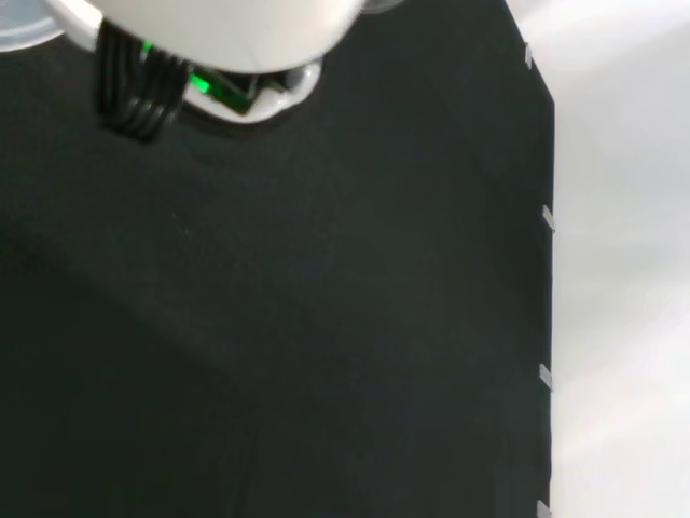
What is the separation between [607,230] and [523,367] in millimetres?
256

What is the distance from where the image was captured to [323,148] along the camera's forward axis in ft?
1.714

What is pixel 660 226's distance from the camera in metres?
0.866

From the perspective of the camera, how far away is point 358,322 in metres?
0.519

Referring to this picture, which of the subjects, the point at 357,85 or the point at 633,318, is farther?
the point at 633,318

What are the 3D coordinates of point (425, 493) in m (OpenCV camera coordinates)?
(0.065, 0.196, 0.556)

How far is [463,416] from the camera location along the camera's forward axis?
25.17 inches

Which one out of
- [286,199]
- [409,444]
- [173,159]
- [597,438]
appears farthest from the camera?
[597,438]

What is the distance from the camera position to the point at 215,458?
1.229 ft

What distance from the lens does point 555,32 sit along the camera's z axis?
1.170 m

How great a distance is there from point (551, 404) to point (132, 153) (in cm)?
65.6

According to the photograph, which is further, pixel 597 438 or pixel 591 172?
pixel 591 172

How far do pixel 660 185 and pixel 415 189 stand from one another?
43.6cm

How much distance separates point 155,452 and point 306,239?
0.636 ft

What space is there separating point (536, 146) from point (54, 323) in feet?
2.719

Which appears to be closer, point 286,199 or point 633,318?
point 286,199

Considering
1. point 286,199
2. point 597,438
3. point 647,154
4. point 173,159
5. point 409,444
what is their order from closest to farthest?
point 173,159 → point 286,199 → point 409,444 → point 597,438 → point 647,154

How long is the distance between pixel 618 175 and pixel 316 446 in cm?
68.8

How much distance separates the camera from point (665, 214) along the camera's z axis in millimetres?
867

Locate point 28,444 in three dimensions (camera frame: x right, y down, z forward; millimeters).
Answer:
(-139, 80, 290)

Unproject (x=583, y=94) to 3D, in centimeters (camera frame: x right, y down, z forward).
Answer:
(37.8, -26.6, 106.5)

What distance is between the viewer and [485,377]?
2.287ft

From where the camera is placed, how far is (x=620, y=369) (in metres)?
0.808
